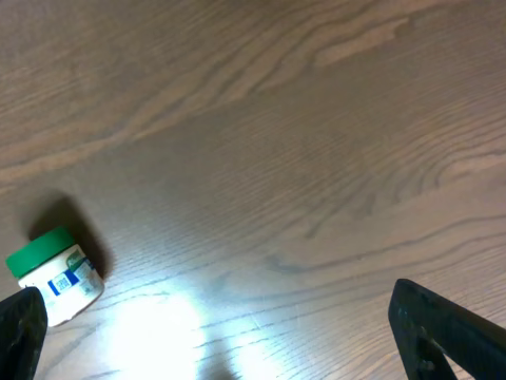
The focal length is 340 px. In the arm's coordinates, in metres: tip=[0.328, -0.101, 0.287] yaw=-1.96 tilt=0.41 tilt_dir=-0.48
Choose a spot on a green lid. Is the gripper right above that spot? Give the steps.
Green lid: pixel (22, 262)
Where the gripper would land: (202, 213)
Offset right in the image ≈ -0.171 m
Offset up in the image ≈ -0.041 m
Image right, in the arm's axes = (cos(yaw), sin(yaw)) = (cos(-1.96), sin(-1.96)) = (-0.379, -0.925)
Image up, in the arm's axes = (-sin(yaw), cos(yaw)) = (0.925, -0.379)
Move = offset right * image right + offset up * image up = -0.171 * (-0.379, -0.925) + (-0.041) * (0.925, -0.379) = (0.027, 0.174) m
New position = tip + move = (0.328, -0.101) + (0.027, 0.174) = (0.355, 0.073) m
Distance to move = sqrt(0.027^2 + 0.174^2) = 0.176 m
Lined up (within 0.02 m)? 0.176 >= 0.02, so no
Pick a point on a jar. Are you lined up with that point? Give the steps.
Jar: pixel (51, 267)
Where the gripper would land: (202, 213)
Offset right in the image ≈ -0.143 m
Offset up in the image ≈ -0.045 m
Image right, in the arm's axes = (cos(yaw), sin(yaw)) = (cos(-1.96), sin(-1.96)) = (-0.379, -0.925)
Image up, in the arm's axes = (-sin(yaw), cos(yaw)) = (0.925, -0.379)
Move = offset right * image right + offset up * image up = -0.143 * (-0.379, -0.925) + (-0.045) * (0.925, -0.379) = (0.013, 0.149) m
New position = tip + move = (0.328, -0.101) + (0.013, 0.149) = (0.341, 0.048) m
Distance to move = sqrt(0.013^2 + 0.149^2) = 0.150 m
Lined up (within 0.02 m)? 0.150 >= 0.02, so no
